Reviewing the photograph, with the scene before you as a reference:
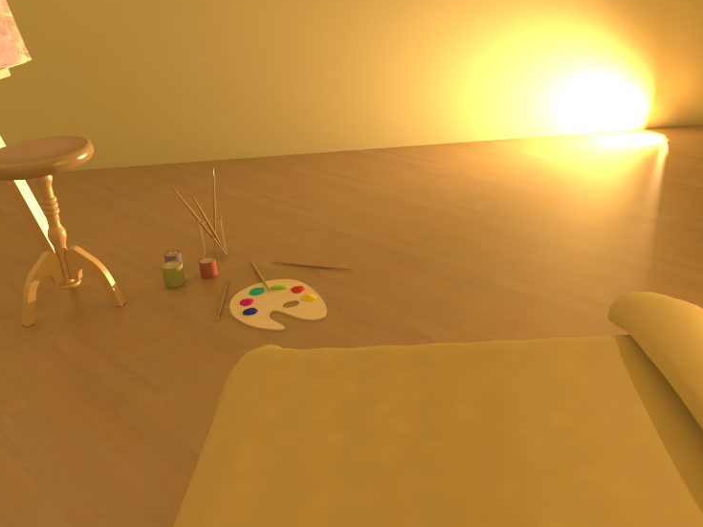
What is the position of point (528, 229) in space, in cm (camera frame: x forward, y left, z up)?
(315, -65, 13)

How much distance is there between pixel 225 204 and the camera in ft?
12.2

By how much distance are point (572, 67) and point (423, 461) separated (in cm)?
326

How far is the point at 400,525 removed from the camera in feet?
3.68

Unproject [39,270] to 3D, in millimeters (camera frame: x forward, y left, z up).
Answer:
(2754, 1023, -22)

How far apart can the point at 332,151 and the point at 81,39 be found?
4.49 feet

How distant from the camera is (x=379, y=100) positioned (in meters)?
4.23

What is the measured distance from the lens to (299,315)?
2.65m

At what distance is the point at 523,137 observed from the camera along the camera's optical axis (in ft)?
14.0

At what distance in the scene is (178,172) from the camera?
4258mm

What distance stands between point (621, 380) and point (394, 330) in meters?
1.17

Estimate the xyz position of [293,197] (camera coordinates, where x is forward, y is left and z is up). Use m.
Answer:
(3.73, 0.26, 0.29)

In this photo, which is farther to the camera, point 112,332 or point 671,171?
point 671,171

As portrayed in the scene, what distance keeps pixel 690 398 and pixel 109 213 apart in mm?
2995

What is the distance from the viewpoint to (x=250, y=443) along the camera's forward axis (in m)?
1.32

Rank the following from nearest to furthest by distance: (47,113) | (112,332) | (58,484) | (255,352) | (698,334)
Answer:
(698,334) → (255,352) → (58,484) → (112,332) → (47,113)

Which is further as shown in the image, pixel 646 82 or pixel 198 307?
pixel 646 82

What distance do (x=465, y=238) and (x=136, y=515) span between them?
168 centimetres

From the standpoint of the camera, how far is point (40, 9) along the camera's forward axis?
4.14 m

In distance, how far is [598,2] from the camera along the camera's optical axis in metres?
3.98

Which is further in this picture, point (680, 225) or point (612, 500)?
point (680, 225)

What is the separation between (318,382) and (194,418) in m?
0.81

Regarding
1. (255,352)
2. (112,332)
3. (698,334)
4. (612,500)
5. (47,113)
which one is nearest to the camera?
(612,500)
